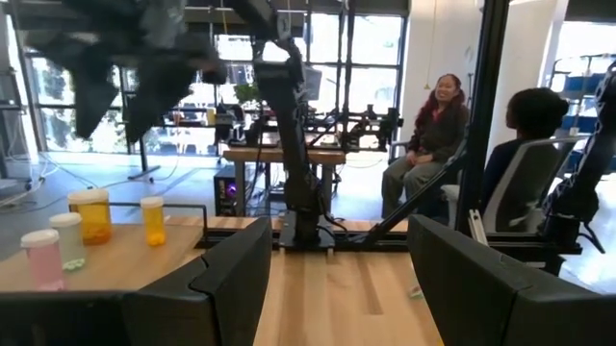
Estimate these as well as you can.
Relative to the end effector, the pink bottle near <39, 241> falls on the left.
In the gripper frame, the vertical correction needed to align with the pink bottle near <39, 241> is 10.2 centimetres down.
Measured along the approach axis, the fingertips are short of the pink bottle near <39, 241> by 15.3 centimetres.
